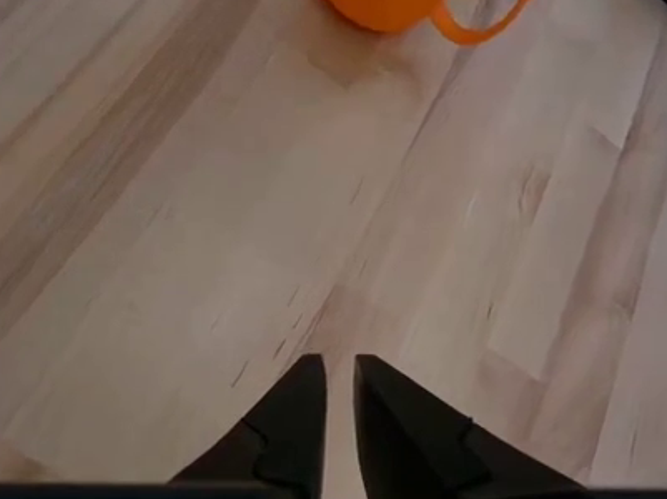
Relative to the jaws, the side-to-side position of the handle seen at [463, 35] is 8.9 cm to the right.
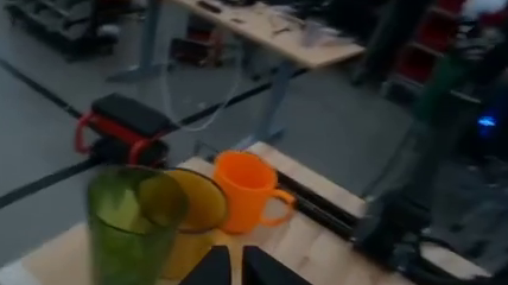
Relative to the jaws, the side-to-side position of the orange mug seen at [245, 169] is 4.7 cm to the right.
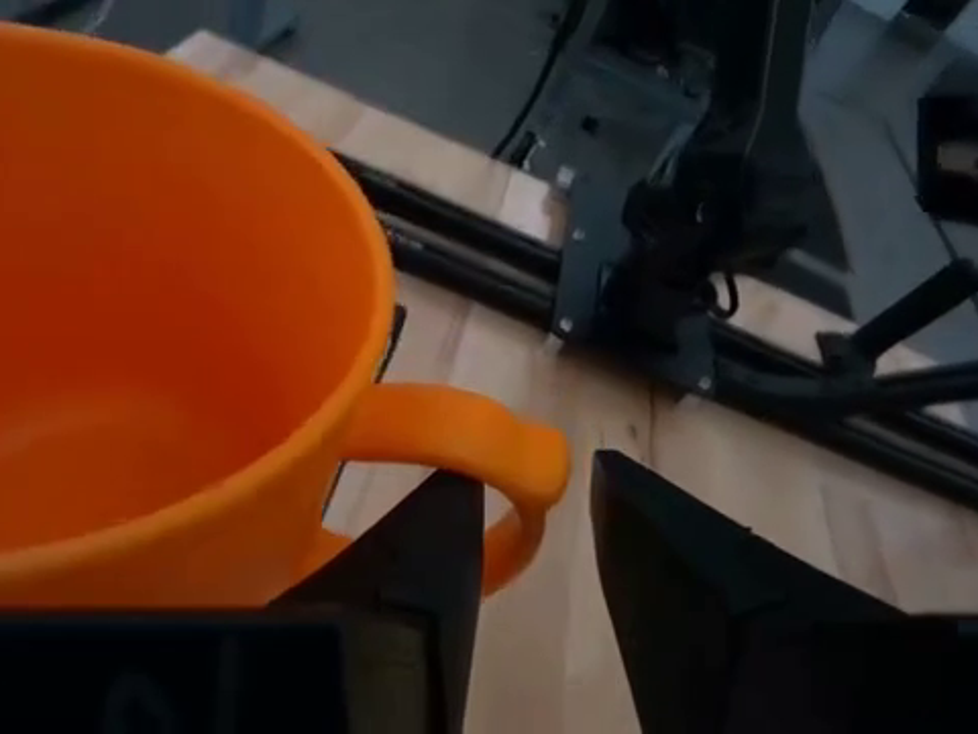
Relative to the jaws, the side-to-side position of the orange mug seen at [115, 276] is 8.4 cm to the left.
